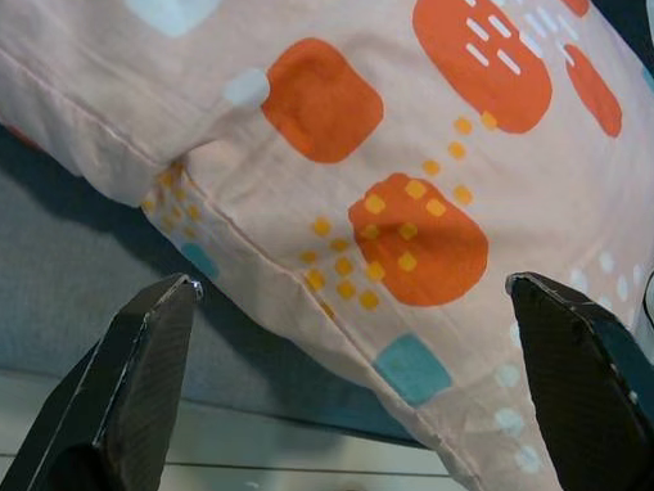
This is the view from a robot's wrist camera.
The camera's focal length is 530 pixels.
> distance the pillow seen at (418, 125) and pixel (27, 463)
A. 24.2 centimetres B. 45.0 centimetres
A
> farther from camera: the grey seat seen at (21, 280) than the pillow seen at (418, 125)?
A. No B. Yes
B
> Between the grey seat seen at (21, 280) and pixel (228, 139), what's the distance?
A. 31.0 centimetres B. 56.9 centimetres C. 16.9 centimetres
C
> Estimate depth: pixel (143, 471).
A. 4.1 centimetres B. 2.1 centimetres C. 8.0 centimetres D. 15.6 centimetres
C
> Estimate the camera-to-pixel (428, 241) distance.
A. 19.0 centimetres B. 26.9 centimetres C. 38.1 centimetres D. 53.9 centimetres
B
